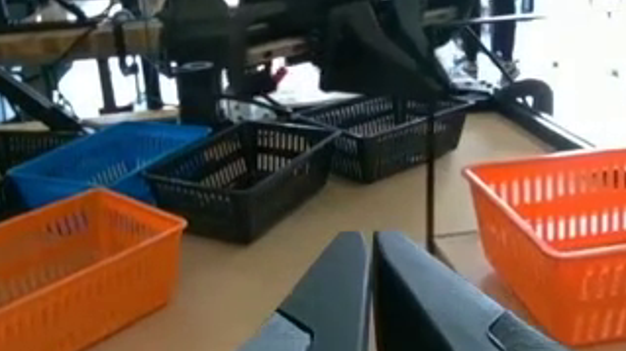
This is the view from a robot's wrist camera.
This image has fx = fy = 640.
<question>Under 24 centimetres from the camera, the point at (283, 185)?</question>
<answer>No.</answer>
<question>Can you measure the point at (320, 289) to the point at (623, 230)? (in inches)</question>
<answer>17.6</answer>
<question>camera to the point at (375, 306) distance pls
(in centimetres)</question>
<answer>9.6</answer>
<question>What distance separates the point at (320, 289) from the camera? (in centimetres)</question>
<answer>8.2</answer>
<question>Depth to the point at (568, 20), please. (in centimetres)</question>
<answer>361.6</answer>
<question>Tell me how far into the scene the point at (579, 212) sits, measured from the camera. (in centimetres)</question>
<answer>46.3</answer>
